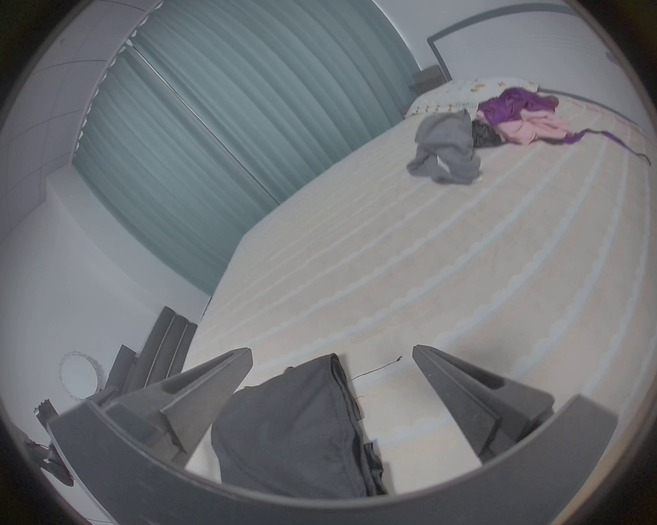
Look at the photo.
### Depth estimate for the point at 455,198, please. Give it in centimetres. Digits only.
28.7

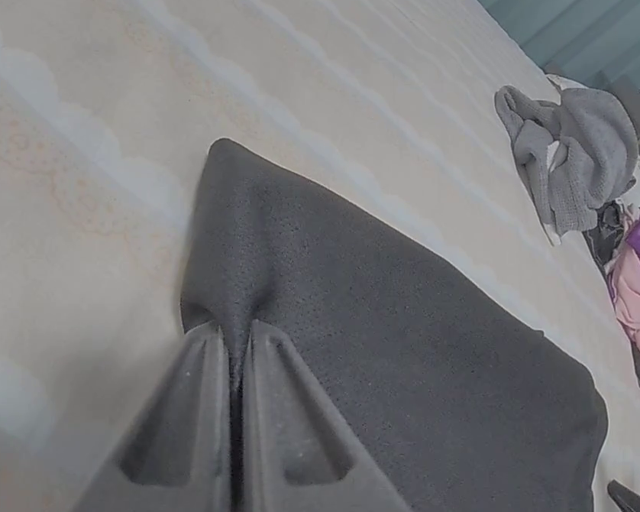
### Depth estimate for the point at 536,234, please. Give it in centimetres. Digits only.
36.1

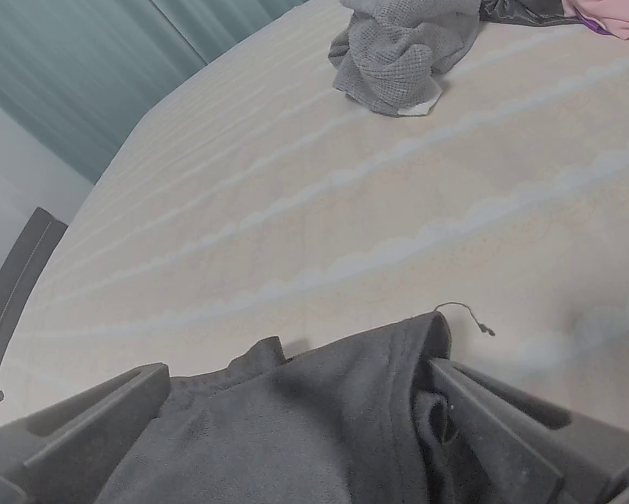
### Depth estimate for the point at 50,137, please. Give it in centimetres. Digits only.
153.1

